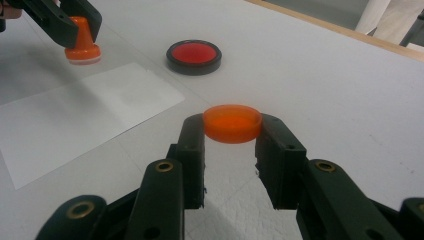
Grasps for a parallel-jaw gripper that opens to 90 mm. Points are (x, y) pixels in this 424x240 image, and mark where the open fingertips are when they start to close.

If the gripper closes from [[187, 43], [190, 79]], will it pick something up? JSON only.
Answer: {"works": true}

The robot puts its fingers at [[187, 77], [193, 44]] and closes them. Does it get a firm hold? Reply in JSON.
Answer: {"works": true}

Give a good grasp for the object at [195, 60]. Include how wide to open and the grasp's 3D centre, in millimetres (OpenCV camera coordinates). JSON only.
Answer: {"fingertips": [[158, 59], [228, 59]], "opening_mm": 89, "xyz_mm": [-22, -76, 276]}

